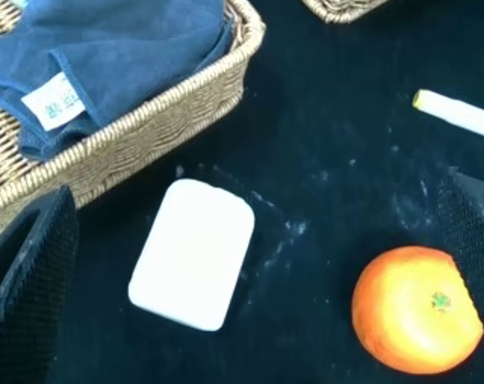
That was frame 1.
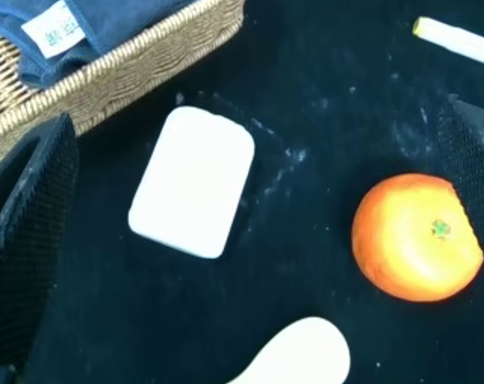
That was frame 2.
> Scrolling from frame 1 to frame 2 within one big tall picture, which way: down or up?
Down
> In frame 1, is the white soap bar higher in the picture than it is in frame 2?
No
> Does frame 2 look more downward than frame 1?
Yes
